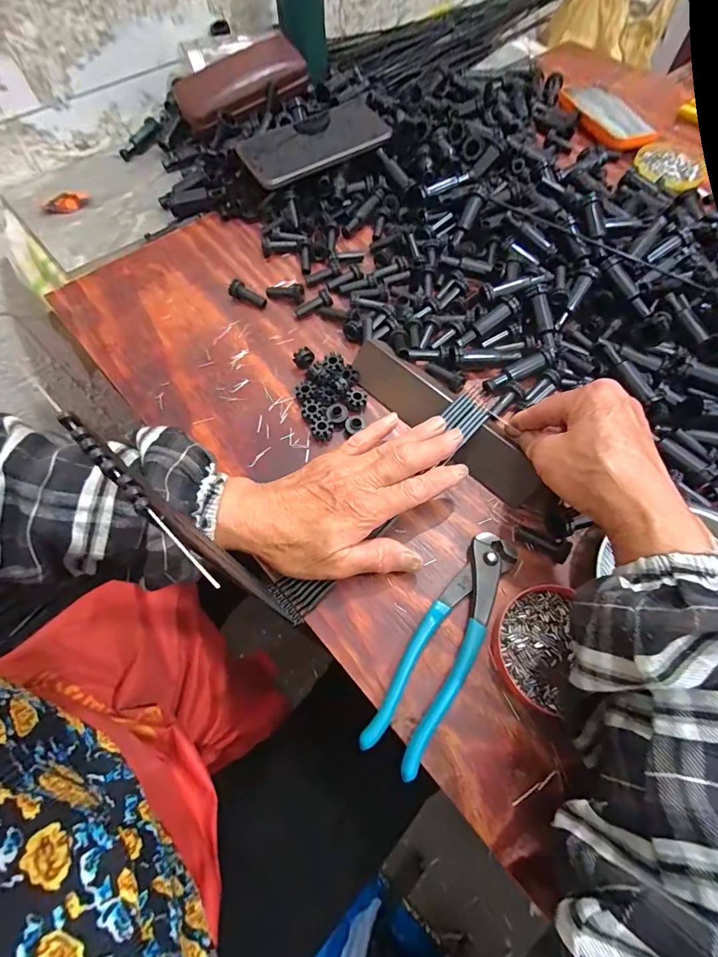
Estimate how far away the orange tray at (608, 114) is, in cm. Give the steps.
Endpoints: (566, 87), (638, 149)
Physical size ~ 12.7 cm
Size in the image = sqrt((638 - 566)**2 + (149 - 87)**2) = 95 px
Focal length ~ 420 px
Depth = focal length * physical size / size in the image = 420 * 12.7 / 95 = 56.1 cm
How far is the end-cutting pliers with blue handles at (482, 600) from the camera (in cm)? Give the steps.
Endpoints: (514, 554), (401, 776)
Physical size ~ 16.8 cm
Size in the image = sqrt((514 - 401)**2 + (776 - 554)**2) = 249 px
Depth = focal length * physical size / size in the image = 420 * 16.8 / 249 = 28.3 cm
